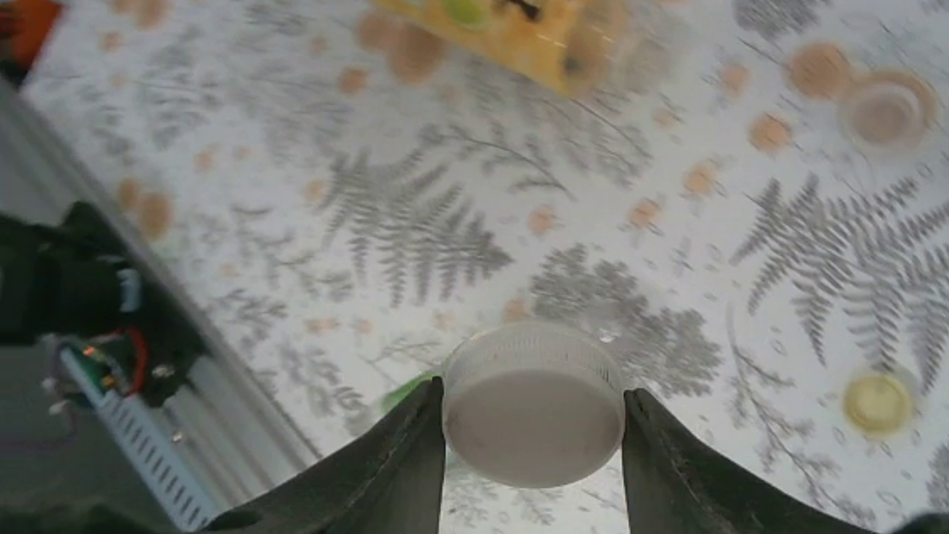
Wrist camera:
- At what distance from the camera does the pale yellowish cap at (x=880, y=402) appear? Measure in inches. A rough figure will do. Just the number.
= 13
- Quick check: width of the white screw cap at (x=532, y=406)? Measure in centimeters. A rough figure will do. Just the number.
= 4
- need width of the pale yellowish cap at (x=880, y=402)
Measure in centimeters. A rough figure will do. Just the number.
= 3
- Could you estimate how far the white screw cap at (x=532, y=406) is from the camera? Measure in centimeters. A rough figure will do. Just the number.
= 13
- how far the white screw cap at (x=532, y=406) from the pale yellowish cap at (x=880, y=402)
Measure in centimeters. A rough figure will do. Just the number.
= 25
